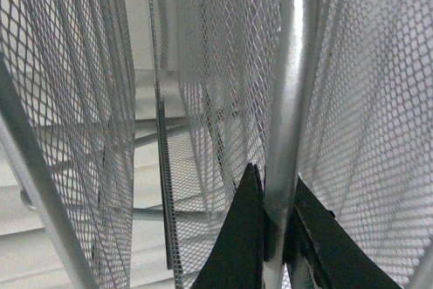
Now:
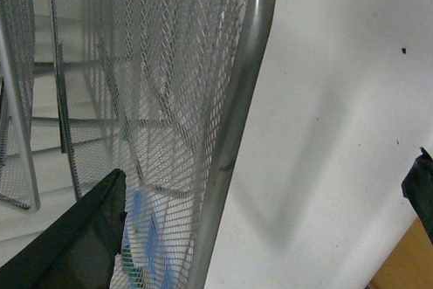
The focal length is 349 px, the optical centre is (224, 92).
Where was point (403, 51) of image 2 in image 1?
out of view
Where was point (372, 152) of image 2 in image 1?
out of view
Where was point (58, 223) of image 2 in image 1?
on the gripper
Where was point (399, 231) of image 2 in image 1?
out of view
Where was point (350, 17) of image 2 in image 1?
out of view
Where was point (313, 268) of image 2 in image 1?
out of view
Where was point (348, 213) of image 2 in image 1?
out of view
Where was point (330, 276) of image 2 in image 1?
out of view
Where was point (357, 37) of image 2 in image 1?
out of view
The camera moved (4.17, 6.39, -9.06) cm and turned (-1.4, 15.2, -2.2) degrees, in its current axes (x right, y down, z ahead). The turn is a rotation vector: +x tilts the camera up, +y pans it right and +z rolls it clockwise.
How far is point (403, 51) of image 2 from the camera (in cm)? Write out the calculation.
Same point in image 1: out of view, so can't triangulate
Estimated depth ~ 15.0 cm
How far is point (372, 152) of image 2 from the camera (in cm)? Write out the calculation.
Same point in image 1: out of view, so can't triangulate
Estimated depth ~ 16.8 cm
